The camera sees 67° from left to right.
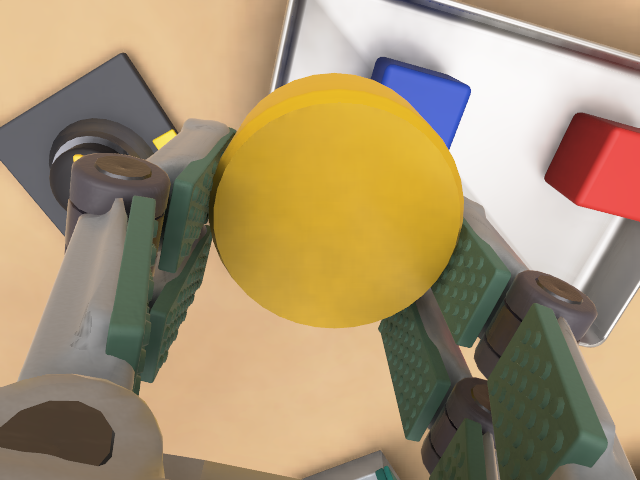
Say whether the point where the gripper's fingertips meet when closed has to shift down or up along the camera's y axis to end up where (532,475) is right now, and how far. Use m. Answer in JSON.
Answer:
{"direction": "down", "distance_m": 0.025}

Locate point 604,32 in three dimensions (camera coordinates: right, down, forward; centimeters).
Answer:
(17.0, -12.4, 28.7)

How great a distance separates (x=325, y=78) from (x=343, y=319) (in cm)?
5.9

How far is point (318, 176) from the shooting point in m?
0.104

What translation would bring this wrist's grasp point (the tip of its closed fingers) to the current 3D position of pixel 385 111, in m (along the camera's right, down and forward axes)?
(0.015, -0.033, -0.031)

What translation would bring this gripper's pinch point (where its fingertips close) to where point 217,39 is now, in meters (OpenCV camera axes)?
(-0.060, -0.126, 0.157)

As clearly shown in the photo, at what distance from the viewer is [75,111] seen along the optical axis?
296mm

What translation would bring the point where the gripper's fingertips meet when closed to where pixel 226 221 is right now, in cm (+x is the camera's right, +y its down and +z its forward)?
(-2.0, -1.1, -2.0)

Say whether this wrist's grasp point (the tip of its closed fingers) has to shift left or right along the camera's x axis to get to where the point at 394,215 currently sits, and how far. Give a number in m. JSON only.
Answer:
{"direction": "right", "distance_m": 0.018}

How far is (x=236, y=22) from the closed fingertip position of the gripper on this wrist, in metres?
0.209

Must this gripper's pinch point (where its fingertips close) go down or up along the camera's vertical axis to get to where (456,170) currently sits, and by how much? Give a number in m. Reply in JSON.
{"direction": "up", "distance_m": 0.022}

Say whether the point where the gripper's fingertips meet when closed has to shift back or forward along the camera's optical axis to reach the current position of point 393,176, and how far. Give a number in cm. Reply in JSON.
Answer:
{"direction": "back", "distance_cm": 2.5}

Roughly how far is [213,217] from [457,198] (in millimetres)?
55

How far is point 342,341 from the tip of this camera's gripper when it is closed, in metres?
0.267

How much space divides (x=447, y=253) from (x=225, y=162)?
0.055 meters

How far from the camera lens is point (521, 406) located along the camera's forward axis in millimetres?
75

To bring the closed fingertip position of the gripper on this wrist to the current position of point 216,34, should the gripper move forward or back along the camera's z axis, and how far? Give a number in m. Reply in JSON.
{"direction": "forward", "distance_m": 0.156}

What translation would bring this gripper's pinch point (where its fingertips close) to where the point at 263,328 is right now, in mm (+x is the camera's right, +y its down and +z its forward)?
(-43, 63, 249)

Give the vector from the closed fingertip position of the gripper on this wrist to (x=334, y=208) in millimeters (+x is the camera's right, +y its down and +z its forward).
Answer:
(5, -14, -22)

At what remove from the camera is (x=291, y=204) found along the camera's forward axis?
107 mm
